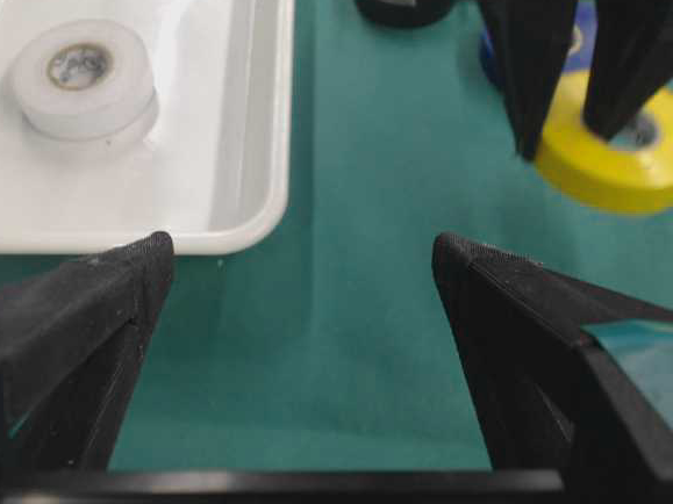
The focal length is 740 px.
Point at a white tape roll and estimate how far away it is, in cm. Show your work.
Pixel: (83, 79)
Endpoints: (17, 99), (149, 62)
Apparent size = √((149 − 17)² + (99 − 62)²) = 137 px
Physical size ≈ 7.4 cm
Depth = focal length × physical size ÷ apparent size = 740 × 7.4 ÷ 137 = 40.0 cm
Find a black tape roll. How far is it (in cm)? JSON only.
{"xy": [385, 1], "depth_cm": 44.4}
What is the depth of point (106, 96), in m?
0.400
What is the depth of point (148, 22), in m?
0.465
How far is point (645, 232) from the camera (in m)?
0.372
